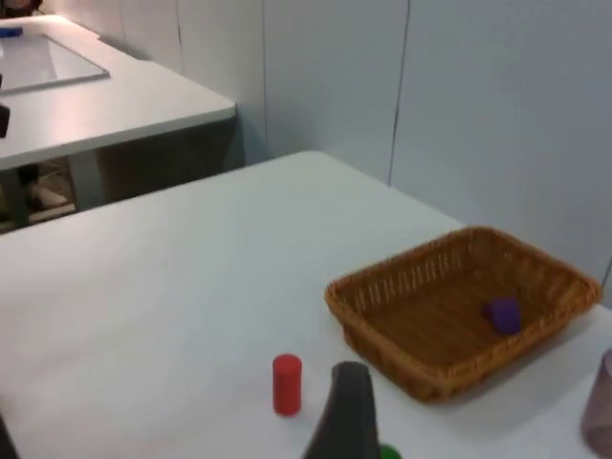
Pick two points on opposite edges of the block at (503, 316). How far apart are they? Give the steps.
Real span ≈ 3.9 cm
Endpoints: (489, 321), (520, 311)
Span in pixels = sqrt((520 - 489)^2 + (321 - 311)^2) = 33 px
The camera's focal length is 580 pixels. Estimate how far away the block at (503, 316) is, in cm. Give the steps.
Distance = focal length * real span / span in pixels = 580 * 3.9 / 33 = 68.5 cm
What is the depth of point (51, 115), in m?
1.324
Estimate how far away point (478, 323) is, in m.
0.723
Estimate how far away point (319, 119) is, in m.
1.194
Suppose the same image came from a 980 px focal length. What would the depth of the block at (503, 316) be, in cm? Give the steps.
Distance = focal length * real span / span in pixels = 980 * 3.9 / 33 = 115.8 cm
